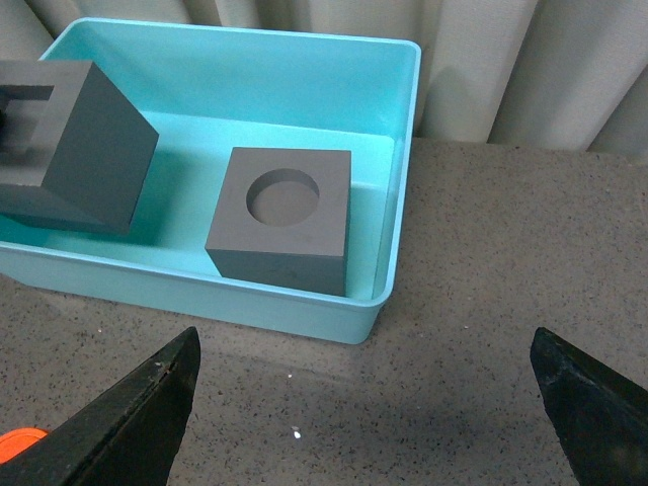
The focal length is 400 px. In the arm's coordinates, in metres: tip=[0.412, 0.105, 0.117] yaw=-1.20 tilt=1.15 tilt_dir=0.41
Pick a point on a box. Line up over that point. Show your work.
Box: at (217, 90)
Where the gripper would land: (358, 459)
Offset right in the picture ≈ -0.130 m
Offset up in the picture ≈ 0.322 m
Picture right, in the arm's axes = (cos(yaw), sin(yaw)) = (cos(-1.20), sin(-1.20)) = (0.362, -0.932)
Picture up, in the arm's axes = (-sin(yaw), cos(yaw)) = (0.932, 0.362)
Move = offset right × picture right + offset up × picture up = -0.130 × (0.362, -0.932) + 0.322 × (0.932, 0.362) = (0.253, 0.238) m
Goal = tip + move = (0.412, 0.105) + (0.253, 0.238) = (0.665, 0.343) m
Distance to move = √(0.253² + 0.238²) = 0.347 m
Already lined up (within 0.02 m)? 0.347 ≥ 0.02, so no
